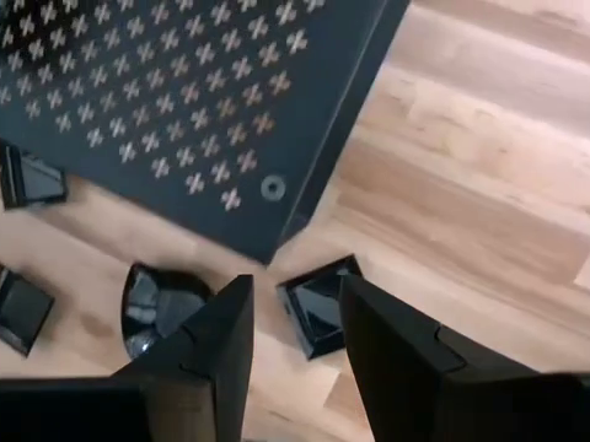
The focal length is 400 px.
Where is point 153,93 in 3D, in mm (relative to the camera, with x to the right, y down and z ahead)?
(-57, -51, 156)

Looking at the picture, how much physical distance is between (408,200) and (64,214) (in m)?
0.284

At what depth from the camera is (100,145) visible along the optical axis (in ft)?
0.524

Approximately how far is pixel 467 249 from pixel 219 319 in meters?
0.257

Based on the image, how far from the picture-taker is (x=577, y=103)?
27.8 cm

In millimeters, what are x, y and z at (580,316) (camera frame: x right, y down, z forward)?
(196, 66, 288)

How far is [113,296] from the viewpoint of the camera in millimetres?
329

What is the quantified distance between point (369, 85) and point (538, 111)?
114 mm

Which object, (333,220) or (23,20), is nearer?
(23,20)

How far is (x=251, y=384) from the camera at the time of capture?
32.0 centimetres

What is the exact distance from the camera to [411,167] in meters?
0.294

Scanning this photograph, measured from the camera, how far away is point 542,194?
0.285 meters

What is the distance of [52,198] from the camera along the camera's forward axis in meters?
0.319

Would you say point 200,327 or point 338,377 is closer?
point 200,327

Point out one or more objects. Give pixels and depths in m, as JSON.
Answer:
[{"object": "square plate", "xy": [321, 305], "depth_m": 0.303}]

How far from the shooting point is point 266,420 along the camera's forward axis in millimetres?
320

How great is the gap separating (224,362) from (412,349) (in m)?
0.031
